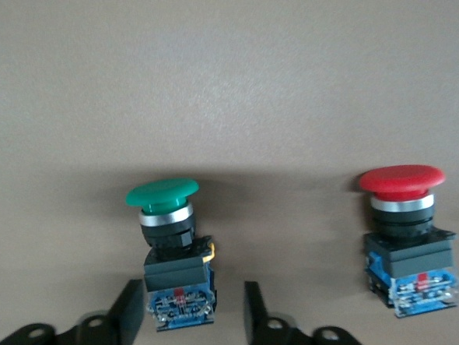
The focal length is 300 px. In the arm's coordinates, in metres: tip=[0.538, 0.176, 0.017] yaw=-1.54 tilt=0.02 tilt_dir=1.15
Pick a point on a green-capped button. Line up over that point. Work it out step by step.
Green-capped button: at (163, 196)
Spot straight below the gripper: (195, 297)
Error right in the image ≈ -0.015 m
Error up in the image ≈ 0.055 m
Image right, in the arm's axes = (cos(yaw), sin(yaw)) = (cos(-1.54), sin(-1.54)) = (0.031, -1.000)
Image up, in the arm's axes = (-sin(yaw), cos(yaw)) = (1.000, 0.031)
Move = error right * image right + error up * image up = -0.015 * (0.031, -1.000) + 0.055 * (1.000, 0.031) = (0.055, 0.017) m
Goal = tip + move = (0.538, 0.176) + (0.055, 0.017) = (0.593, 0.193) m
Distance to move = sqrt(0.055^2 + 0.017^2) = 0.058 m
Already lined up (within 0.02 m)? 0.058 >= 0.02, so no
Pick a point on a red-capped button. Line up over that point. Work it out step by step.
Red-capped button: at (402, 182)
Spot straight below the gripper: (195, 297)
Error right in the image ≈ 0.107 m
Error up in the image ≈ 0.062 m
Image right, in the arm's axes = (cos(yaw), sin(yaw)) = (cos(-1.54), sin(-1.54)) = (0.031, -1.000)
Image up, in the arm's axes = (-sin(yaw), cos(yaw)) = (1.000, 0.031)
Move = error right * image right + error up * image up = 0.107 * (0.031, -1.000) + 0.062 * (1.000, 0.031) = (0.065, -0.105) m
Goal = tip + move = (0.538, 0.176) + (0.065, -0.105) = (0.603, 0.071) m
Distance to move = sqrt(0.065^2 + (-0.105)^2) = 0.123 m
Already lined up (within 0.02 m)? 0.123 >= 0.02, so no
